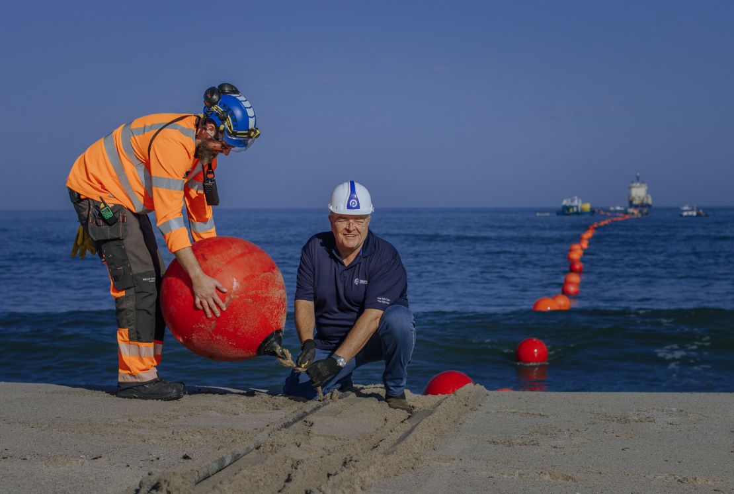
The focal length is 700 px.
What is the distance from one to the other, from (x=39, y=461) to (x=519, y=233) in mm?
50372

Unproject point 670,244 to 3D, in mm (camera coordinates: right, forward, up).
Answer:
(16418, 38125, 143)

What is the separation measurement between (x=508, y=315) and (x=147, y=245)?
8.74 metres

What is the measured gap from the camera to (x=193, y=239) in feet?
17.4

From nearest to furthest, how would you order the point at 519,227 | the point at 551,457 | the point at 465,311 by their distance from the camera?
1. the point at 551,457
2. the point at 465,311
3. the point at 519,227

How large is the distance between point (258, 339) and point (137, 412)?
96cm

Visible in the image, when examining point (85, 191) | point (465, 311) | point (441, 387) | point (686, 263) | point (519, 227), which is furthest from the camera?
point (519, 227)

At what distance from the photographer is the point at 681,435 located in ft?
14.0

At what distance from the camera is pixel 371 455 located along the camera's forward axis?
3.51 meters

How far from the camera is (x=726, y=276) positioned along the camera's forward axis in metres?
21.1

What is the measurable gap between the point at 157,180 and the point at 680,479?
132 inches

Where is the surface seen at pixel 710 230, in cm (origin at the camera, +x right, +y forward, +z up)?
(2706, 5547, 130)

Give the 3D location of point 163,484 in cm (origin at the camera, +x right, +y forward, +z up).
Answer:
(-85, 293, -99)

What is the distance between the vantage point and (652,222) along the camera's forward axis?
75688 mm

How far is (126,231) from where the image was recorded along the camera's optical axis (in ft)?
15.3

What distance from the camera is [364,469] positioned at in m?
3.30

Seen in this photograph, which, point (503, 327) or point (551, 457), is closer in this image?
point (551, 457)

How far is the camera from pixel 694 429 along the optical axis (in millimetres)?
4406

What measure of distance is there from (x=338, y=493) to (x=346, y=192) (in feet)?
6.78

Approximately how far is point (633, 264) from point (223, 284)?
79.6 feet

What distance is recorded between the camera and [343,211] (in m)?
4.45
